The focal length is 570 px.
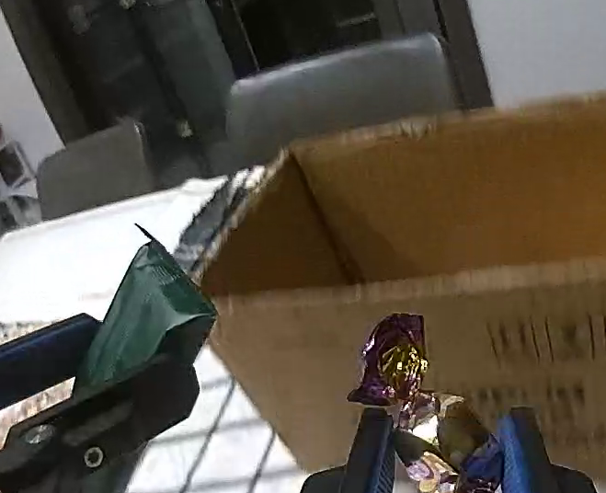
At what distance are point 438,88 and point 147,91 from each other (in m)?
1.484

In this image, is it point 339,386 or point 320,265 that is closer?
point 339,386

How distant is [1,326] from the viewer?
780 millimetres

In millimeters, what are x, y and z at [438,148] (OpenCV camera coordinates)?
(77, -57, 318)

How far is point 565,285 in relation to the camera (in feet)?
0.562

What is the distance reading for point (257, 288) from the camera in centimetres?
30.8

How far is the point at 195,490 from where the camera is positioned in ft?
1.203

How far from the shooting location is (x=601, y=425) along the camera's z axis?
0.690 feet

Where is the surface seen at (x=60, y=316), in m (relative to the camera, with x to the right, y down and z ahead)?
(-0.325, 0.086, 0.697)

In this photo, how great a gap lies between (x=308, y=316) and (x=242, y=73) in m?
1.618

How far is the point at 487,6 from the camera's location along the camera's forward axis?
123.8 cm

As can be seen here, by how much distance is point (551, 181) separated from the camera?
0.302 meters

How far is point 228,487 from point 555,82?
1.287 m

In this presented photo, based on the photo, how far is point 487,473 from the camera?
105 millimetres

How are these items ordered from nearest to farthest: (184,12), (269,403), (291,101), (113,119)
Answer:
(269,403) < (291,101) < (184,12) < (113,119)

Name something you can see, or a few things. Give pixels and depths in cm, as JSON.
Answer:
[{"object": "green packet", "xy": [144, 311], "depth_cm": 15.8}, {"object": "box", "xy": [503, 228], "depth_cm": 33.4}]

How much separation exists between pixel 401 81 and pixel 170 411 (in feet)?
2.124

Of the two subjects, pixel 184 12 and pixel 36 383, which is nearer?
pixel 36 383
